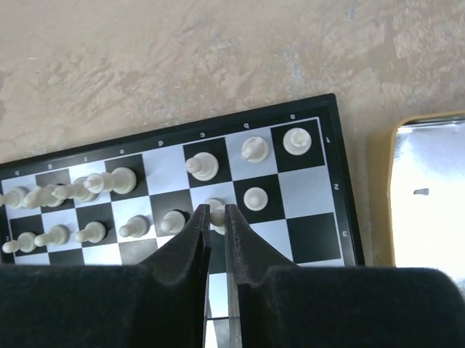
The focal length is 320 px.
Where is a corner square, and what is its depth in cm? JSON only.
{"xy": [312, 230], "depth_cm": 21.2}
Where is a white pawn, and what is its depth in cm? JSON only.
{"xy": [55, 237], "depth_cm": 24.4}
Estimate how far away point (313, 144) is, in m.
0.21
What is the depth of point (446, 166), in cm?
20.9
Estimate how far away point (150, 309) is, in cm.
4.1
